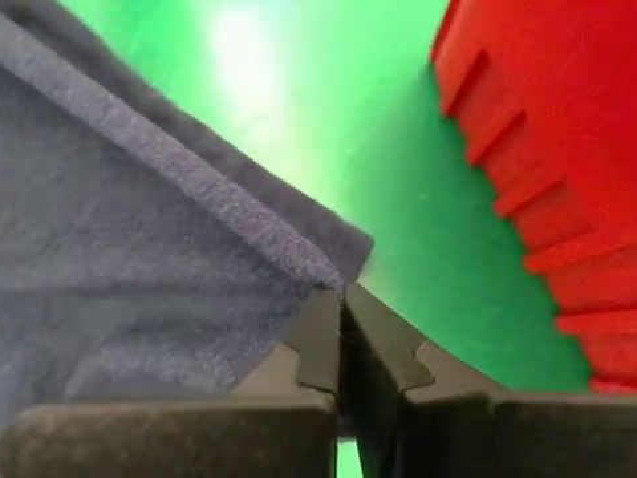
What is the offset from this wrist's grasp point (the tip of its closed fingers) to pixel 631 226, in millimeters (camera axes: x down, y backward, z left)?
(-23, -41, -101)

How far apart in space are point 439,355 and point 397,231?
164mm

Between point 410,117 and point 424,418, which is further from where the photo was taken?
point 410,117

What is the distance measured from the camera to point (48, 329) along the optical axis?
0.188 m

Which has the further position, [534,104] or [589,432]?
[534,104]

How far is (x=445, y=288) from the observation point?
226 mm

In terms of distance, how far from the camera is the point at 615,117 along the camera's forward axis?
0.139 m

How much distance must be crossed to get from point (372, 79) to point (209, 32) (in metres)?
0.101

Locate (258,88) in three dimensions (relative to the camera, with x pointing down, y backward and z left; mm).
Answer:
(-87, -247, 35)

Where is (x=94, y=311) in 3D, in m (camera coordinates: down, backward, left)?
(0.033, -0.190, 0.102)

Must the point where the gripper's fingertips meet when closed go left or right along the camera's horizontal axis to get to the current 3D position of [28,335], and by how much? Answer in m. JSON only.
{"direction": "left", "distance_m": 0.136}

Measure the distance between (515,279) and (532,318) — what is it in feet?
0.068

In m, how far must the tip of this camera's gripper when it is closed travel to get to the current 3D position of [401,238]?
0.129

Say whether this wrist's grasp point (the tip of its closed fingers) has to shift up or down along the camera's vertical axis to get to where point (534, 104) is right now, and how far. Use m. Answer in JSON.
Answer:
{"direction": "up", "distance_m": 0.070}

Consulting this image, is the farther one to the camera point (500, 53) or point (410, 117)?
point (410, 117)

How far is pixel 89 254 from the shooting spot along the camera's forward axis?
19.3cm

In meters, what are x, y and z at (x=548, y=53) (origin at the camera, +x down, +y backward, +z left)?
(-0.064, -0.153, -0.079)

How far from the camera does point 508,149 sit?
0.208 metres

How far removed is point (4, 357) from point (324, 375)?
0.189 metres

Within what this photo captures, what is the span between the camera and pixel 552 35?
148mm

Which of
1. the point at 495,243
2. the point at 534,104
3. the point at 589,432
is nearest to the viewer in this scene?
the point at 589,432

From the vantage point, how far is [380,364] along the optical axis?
0.068 meters

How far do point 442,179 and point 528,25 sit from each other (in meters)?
0.095

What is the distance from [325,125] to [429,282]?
102 mm

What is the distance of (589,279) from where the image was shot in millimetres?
188

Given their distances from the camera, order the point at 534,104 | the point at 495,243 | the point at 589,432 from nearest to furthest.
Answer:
the point at 589,432, the point at 534,104, the point at 495,243

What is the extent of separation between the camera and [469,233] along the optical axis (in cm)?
23.4
